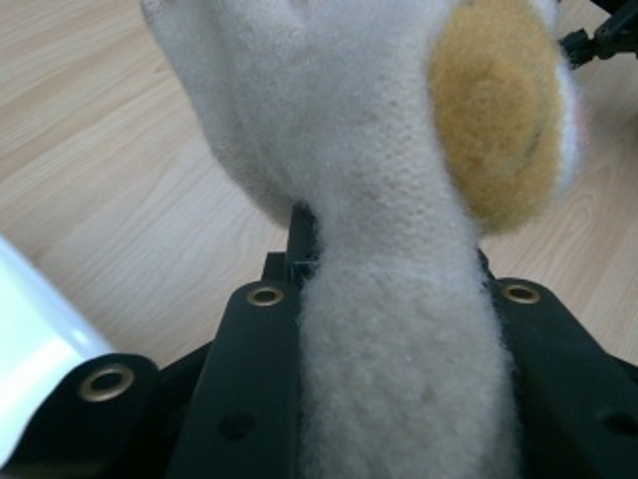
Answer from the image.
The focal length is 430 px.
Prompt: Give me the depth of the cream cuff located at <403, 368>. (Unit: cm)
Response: 6.4

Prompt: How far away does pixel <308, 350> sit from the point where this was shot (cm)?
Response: 7.0

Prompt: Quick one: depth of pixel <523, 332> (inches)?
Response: 2.7

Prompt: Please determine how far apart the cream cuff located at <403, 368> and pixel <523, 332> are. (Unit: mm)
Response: 21

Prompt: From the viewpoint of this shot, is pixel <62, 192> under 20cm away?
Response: No

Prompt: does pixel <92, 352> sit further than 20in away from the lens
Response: No

